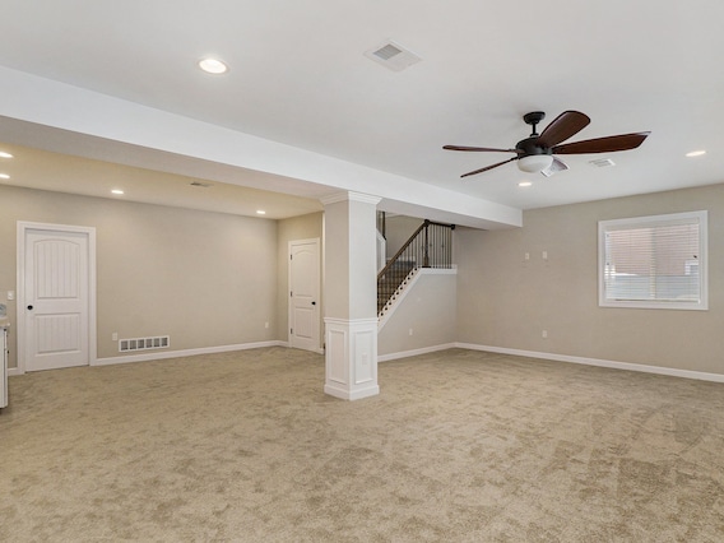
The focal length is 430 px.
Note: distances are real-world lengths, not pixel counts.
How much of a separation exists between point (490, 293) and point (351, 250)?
4.12 metres

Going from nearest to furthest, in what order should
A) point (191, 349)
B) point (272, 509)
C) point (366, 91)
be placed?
point (272, 509), point (366, 91), point (191, 349)

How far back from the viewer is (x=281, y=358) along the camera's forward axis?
7.06 meters

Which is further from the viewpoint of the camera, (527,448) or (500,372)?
(500,372)

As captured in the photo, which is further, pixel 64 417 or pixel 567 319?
pixel 567 319

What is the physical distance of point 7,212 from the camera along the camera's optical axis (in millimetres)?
5689

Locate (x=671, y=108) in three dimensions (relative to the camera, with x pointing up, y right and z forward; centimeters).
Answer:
(122, 232, 329)

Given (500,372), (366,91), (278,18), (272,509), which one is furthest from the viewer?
(500,372)

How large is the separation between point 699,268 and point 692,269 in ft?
0.26

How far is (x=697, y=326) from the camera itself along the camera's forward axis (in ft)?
19.4

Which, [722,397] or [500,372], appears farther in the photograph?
[500,372]

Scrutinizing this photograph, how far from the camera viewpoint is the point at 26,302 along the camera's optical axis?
5816 millimetres

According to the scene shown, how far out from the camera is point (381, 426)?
3884 millimetres

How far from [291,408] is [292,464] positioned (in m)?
1.33

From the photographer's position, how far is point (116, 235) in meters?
6.60

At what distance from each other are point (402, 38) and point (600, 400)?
437cm

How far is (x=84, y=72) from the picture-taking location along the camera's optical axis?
8.45 feet

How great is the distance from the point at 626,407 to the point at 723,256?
2.79m

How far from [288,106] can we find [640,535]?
340cm

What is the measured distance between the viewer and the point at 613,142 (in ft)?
9.94

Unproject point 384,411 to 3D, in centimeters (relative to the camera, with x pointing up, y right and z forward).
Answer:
(-142, 22, 434)

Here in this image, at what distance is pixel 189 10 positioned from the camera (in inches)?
79.5

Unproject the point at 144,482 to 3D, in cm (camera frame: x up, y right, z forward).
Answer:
(-139, -143, 274)
